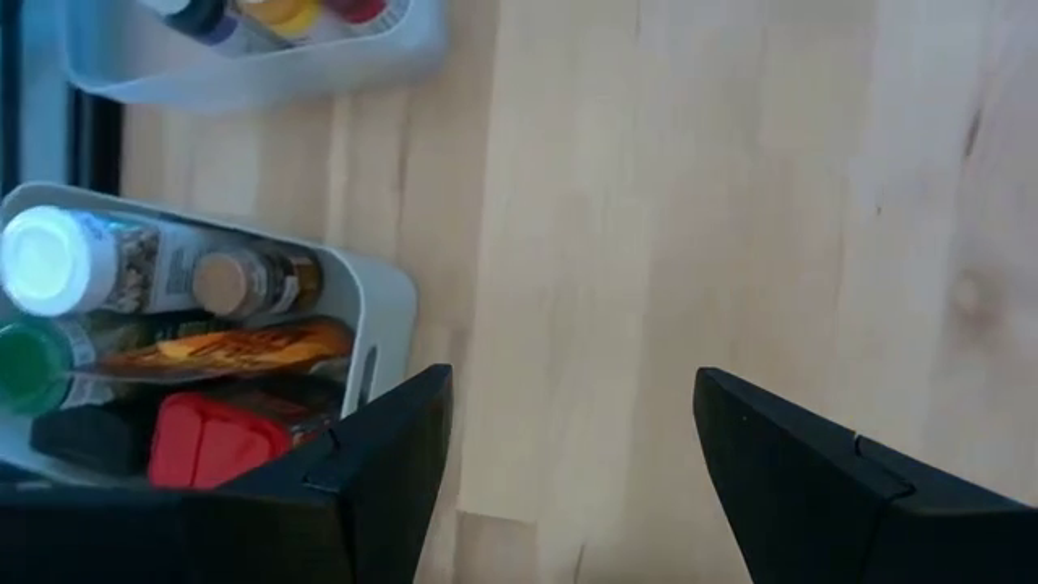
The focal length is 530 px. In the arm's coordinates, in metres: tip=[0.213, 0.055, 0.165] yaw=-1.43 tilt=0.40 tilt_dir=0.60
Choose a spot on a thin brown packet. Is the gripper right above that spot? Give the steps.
Thin brown packet: pixel (289, 346)
Where the gripper would land: (604, 335)
Gap right in the image ≈ -0.144 m
Gap up in the image ≈ -0.003 m
Image right, in the arm's axes = (cos(yaw), sin(yaw)) = (cos(-1.43), sin(-1.43)) = (0.140, -0.990)
Image up, in the arm's axes = (-sin(yaw), cos(yaw)) = (0.990, 0.140)
Move = gap right × image right + gap up × image up = -0.144 × (0.140, -0.990) + (-0.003) × (0.990, 0.140) = (-0.023, 0.142) m
Target = tip + move = (0.213, 0.055) + (-0.023, 0.142) = (0.190, 0.197) m
Distance to move = √((-0.023)² + 0.142²) = 0.144 m
Lined up (within 0.02 m)? 0.144 ≥ 0.02, so no
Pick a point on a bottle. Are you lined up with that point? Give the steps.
Bottle: pixel (218, 30)
Where the gripper would land: (604, 335)
Gap right in the image ≈ -0.174 m
Gap up in the image ≈ 0.145 m
Image right, in the arm's axes = (cos(yaw), sin(yaw)) = (cos(-1.43), sin(-1.43)) = (0.140, -0.990)
Image up, in the arm's axes = (-sin(yaw), cos(yaw)) = (0.990, 0.140)
Move = gap right × image right + gap up × image up = -0.174 × (0.140, -0.990) + 0.145 × (0.990, 0.140) = (0.119, 0.193) m
Target = tip + move = (0.213, 0.055) + (0.119, 0.193) = (0.332, 0.248) m
Distance to move = √(0.119² + 0.193²) = 0.227 m
Lined up (within 0.02 m)? 0.227 ≥ 0.02, so no
